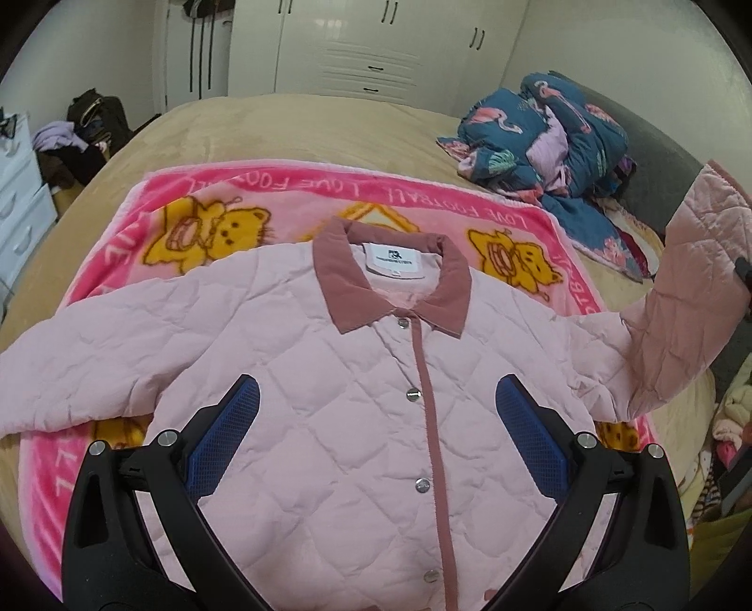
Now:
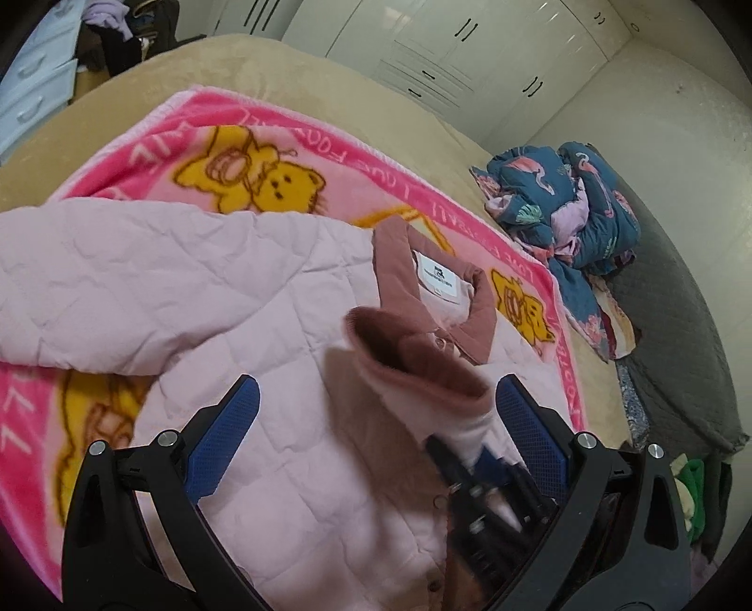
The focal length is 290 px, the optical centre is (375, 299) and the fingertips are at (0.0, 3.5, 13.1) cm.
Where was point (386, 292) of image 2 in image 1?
[329, 292]
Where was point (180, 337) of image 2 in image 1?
[155, 378]
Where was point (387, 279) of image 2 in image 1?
[328, 280]
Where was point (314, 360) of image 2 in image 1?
[267, 371]
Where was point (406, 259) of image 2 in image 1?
[345, 255]
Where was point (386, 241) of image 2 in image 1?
[322, 246]
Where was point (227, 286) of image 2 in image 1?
[187, 331]
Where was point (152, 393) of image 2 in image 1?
[150, 425]
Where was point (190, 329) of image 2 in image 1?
[160, 370]
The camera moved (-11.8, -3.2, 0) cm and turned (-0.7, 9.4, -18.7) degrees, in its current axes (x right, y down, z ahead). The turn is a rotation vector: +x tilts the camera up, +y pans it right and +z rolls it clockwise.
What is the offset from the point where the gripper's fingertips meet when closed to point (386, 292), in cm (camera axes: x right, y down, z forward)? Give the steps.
Match in image 1: (329, 292)
Lens distortion: small
Corrected for the turn = (329, 292) rotated by (0.7, -9.4, 18.7) degrees = (285, 265)
Shift in x = 285 − 386 = -101 px
Pixels from centre = 285 − 375 = -90 px
Depth = (focal length × move right − pixels from centre × move ahead) / shift = (290 × (-11.8) − (-90) × 0) / (-101) = (-3422 − 0) / (-101) = -3422 / (-101) = 33.9 cm
Right of the camera = (x − centre x) × depth / focal length = (386 − 375) × 33.9 / 290 = 1.3 cm
Down from the camera = (y − centre y) × depth / focal length = (292 − 299) × 33.9 / 290 = -0.8 cm
Offset = (right, down, depth) − fingertips = (1.3, -0.8, 33.9) − (0.0, 3.5, 13.1) = (1.3, -4.3, 20.8) cm
Would the fingertips close on that exact spot? no
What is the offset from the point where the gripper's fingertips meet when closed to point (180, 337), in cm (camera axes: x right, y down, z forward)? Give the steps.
Match in image 1: (155, 378)
Lens distortion: too large to triangulate
Estimated depth ≈ 18.0 cm
Right of the camera ≈ -14.6 cm
Down from the camera ≈ 2.8 cm
Offset = (right, down, depth) − fingertips = (-14.6, 2.8, 18.0) − (0.0, 3.5, 13.1) = (-14.6, -0.7, 4.9) cm
Would the fingertips close on that exact spot? no
